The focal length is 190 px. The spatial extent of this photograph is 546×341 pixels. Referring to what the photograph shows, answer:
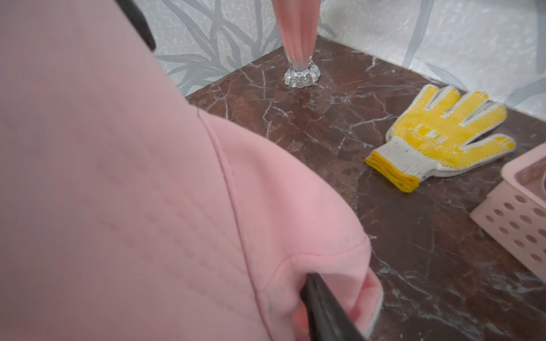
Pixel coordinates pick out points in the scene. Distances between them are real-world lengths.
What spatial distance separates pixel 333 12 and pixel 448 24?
31.4 cm

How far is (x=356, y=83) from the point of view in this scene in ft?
1.476

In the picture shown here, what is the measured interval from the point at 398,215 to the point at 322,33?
0.629m

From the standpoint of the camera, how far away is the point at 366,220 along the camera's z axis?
276 millimetres

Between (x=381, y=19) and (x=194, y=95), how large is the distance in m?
0.536

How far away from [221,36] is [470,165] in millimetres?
675

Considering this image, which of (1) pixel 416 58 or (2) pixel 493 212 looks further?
(1) pixel 416 58

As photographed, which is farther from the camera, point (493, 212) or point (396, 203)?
point (396, 203)

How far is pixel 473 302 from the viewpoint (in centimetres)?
20.6

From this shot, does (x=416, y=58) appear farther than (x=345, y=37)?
No

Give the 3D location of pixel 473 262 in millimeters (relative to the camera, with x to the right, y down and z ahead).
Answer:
(242, 99, 224)

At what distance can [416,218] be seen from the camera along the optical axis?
0.263 meters

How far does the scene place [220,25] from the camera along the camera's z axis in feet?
1.939

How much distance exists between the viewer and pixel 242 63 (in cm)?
68.7

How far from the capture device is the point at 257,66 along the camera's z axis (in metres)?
0.604

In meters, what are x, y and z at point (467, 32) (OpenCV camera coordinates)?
(0.370, -0.239, 0.353)

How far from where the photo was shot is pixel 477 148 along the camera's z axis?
0.285 metres

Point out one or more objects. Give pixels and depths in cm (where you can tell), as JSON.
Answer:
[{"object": "vase", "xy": [301, 73], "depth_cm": 48.3}, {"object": "baseball cap", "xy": [147, 177]}]
